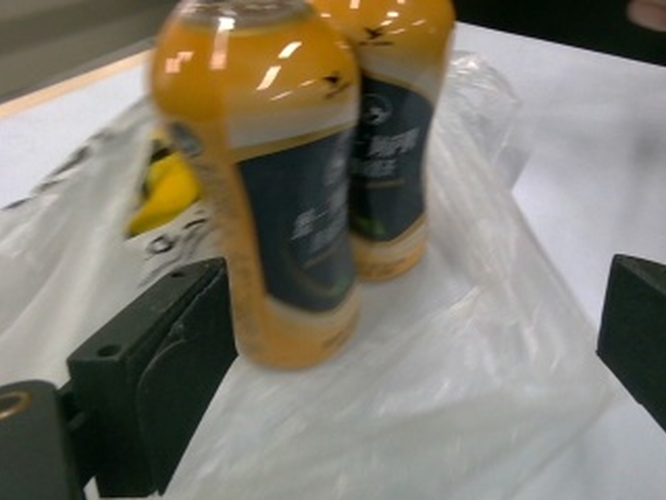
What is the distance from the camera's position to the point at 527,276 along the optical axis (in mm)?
232

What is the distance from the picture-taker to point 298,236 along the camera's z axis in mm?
152

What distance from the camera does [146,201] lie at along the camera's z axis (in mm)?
245

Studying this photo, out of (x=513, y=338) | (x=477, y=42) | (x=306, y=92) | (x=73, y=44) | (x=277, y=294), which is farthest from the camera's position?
(x=73, y=44)

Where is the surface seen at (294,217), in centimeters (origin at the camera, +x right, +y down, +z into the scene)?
(-1.2, -1.0, 14.5)

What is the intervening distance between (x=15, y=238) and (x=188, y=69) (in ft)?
0.63

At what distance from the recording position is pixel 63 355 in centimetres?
20.6

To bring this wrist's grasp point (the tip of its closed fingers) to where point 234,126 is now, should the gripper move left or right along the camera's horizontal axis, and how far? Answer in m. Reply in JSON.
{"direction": "left", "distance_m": 0.044}

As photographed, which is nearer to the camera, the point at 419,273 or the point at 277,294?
the point at 277,294

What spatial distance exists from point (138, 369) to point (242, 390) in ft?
0.43

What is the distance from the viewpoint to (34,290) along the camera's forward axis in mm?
233

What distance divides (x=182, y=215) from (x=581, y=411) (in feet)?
0.69

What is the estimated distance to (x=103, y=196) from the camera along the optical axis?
0.26 meters

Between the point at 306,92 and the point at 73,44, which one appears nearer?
the point at 306,92

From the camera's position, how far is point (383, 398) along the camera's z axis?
0.19 metres

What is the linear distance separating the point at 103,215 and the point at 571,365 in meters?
0.25

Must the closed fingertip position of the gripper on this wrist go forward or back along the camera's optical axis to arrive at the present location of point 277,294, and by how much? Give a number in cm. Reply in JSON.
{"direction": "forward", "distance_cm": 5.5}

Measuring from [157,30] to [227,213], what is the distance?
187.0cm

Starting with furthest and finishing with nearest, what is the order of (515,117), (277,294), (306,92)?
(515,117) > (277,294) > (306,92)

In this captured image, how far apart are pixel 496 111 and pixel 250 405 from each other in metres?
0.29

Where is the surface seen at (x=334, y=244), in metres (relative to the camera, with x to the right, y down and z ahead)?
(0.001, -0.002, 0.167)

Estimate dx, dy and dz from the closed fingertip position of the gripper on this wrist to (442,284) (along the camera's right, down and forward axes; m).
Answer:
(0.037, 0.010, 0.119)

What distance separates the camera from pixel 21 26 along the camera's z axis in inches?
54.12

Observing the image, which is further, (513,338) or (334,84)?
(513,338)

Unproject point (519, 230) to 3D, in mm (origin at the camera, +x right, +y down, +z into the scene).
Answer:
(109, -12, 257)

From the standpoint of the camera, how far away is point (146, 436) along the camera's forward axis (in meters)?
0.07

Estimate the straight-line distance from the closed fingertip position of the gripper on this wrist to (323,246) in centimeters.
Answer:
5.6
